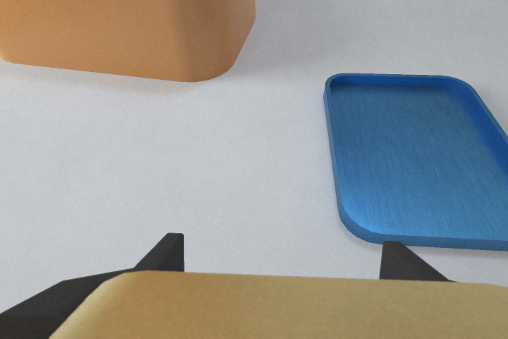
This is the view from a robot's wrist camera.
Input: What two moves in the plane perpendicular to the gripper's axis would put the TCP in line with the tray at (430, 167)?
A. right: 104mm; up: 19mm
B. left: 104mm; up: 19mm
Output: A.
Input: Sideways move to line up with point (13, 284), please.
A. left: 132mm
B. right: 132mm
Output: A.
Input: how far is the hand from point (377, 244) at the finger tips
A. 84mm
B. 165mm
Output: A.
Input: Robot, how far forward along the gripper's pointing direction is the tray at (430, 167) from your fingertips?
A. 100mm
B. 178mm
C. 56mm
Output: A.
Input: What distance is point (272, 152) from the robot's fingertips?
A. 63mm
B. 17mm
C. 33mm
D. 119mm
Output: D.
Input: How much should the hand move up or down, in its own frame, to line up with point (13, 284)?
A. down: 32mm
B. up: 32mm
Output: A.
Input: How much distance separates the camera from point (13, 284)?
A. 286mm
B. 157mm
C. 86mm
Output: B.
